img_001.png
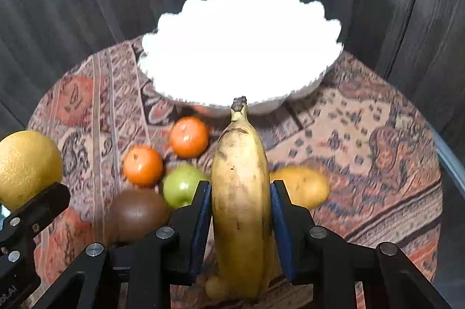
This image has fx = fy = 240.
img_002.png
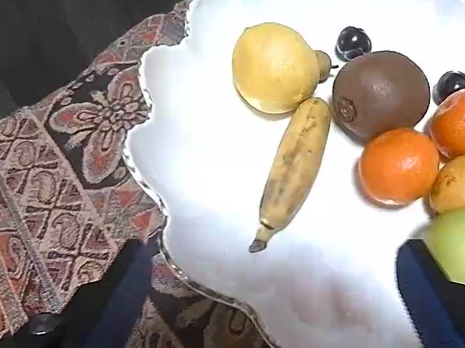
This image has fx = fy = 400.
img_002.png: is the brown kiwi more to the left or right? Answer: right
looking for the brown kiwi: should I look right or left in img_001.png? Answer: left
